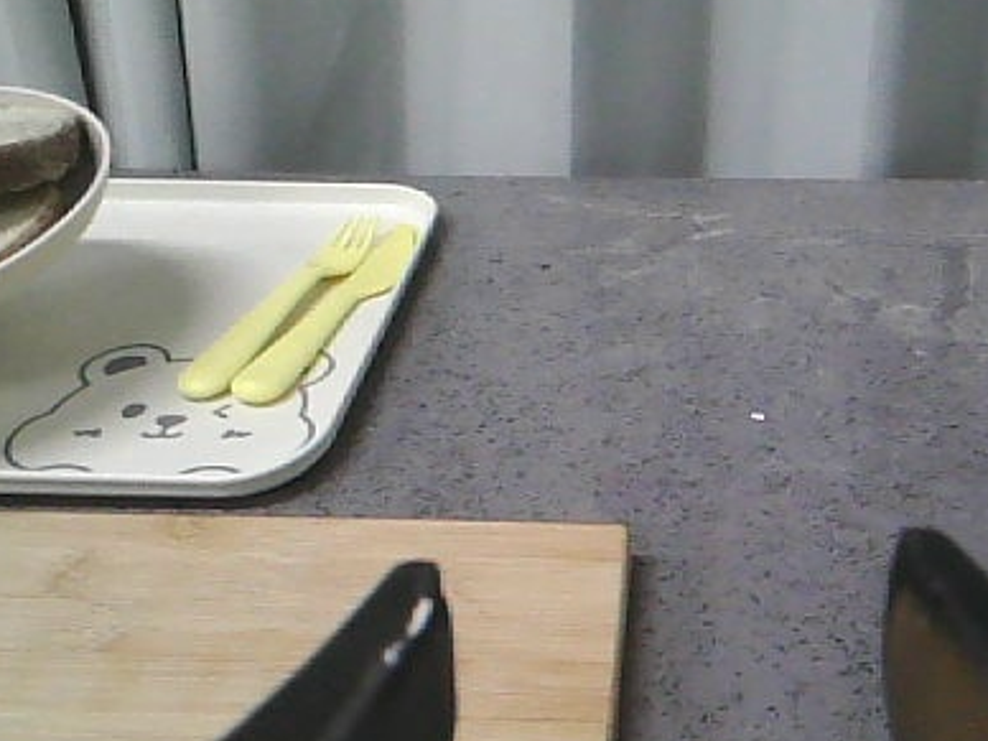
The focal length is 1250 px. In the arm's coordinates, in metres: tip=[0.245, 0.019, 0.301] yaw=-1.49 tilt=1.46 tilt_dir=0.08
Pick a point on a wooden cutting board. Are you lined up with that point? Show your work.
Wooden cutting board: pixel (47, 658)
Spot straight below the gripper: below the picture
Offset right in the picture ~ -0.183 m
Offset up in the picture ~ 0.183 m
Picture right, in the arm's axes = (cos(yaw), sin(yaw)) = (cos(-1.49), sin(-1.49)) = (0.081, -0.997)
Picture up, in the arm's axes = (-sin(yaw), cos(yaw)) = (0.997, 0.081)
Move = offset right * picture right + offset up * picture up = -0.183 * (0.081, -0.997) + 0.183 * (0.997, 0.081) = (0.168, 0.197) m
New position = tip + move = (0.245, 0.019) + (0.168, 0.197) = (0.413, 0.216) m
Distance to move = sqrt(0.168**2 + 0.197**2) = 0.259 m
Lined up (within 0.02 m)? 0.259 >= 0.02, so no
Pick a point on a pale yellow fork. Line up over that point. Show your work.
Pale yellow fork: pixel (207, 378)
Spot straight below the gripper: below the picture
Offset right in the picture ~ -0.191 m
Offset up in the picture ~ 0.346 m
Picture right, in the arm's axes = (cos(yaw), sin(yaw)) = (cos(-1.49), sin(-1.49)) = (0.081, -0.997)
Picture up, in the arm's axes = (-sin(yaw), cos(yaw)) = (0.997, 0.081)
Move = offset right * picture right + offset up * picture up = -0.191 * (0.081, -0.997) + 0.346 * (0.997, 0.081) = (0.329, 0.218) m
New position = tip + move = (0.245, 0.019) + (0.329, 0.218) = (0.574, 0.237) m
Distance to move = sqrt(0.329**2 + 0.218**2) = 0.395 m
Lined up before moving (within 0.02 m)? 0.395 >= 0.02, so no
